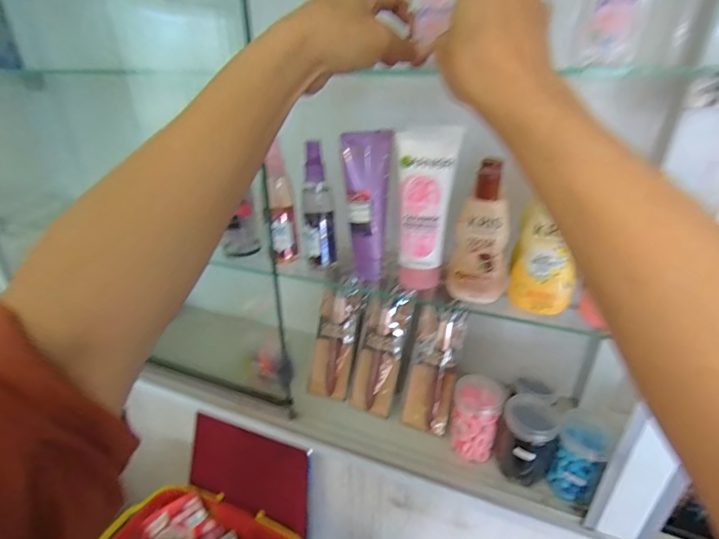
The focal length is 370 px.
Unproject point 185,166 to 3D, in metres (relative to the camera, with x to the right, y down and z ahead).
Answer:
(-0.095, -0.057, 0.205)

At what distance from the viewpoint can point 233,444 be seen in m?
0.90

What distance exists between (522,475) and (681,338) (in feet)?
1.17

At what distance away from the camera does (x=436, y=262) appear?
0.38 metres

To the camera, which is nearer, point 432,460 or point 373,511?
point 432,460

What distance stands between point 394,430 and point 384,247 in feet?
0.84

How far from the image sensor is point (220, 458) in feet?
3.01

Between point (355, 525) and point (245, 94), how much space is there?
1.04 m

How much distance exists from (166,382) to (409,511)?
1.993ft

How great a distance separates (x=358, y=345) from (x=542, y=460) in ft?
0.85

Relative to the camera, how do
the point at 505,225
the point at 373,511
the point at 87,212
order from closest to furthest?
the point at 87,212 < the point at 505,225 < the point at 373,511

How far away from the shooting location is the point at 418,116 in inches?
17.24

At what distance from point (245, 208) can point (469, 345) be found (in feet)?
1.14

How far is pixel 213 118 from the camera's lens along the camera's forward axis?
0.705 feet

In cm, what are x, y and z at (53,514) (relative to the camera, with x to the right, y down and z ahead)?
(-12.3, 9.9, 15.4)

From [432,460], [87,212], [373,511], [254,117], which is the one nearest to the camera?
[87,212]

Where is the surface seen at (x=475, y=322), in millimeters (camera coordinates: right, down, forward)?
(162, 73, 508)

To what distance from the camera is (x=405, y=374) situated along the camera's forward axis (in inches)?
19.69

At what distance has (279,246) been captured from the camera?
1.446 feet

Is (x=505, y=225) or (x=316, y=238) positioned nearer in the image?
(x=505, y=225)

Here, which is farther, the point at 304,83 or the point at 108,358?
the point at 304,83

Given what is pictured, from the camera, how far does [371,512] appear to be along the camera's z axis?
890 mm

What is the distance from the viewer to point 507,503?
16.48 inches
